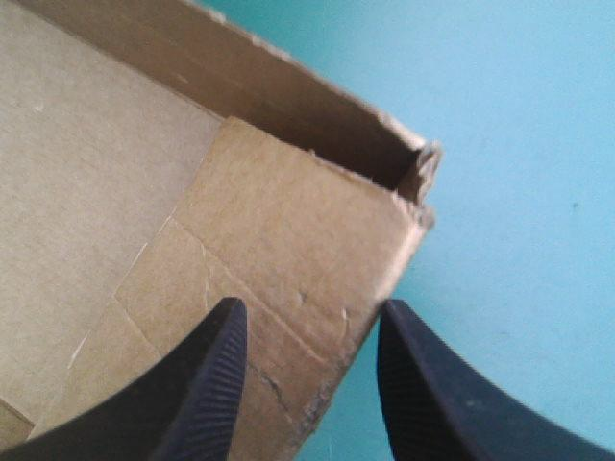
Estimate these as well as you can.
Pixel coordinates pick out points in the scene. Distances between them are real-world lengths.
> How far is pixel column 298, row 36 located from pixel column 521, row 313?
Roughly 6.7 in.
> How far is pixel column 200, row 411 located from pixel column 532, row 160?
Roughly 7.7 in.
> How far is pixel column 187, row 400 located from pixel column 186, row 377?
Roughly 0.3 in.
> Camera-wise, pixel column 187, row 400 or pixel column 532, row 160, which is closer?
Pixel column 187, row 400.
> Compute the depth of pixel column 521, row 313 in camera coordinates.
Roughly 8.6 in.
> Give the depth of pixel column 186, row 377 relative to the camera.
Roughly 3.2 in.
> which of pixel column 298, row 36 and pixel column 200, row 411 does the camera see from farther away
Pixel column 298, row 36.
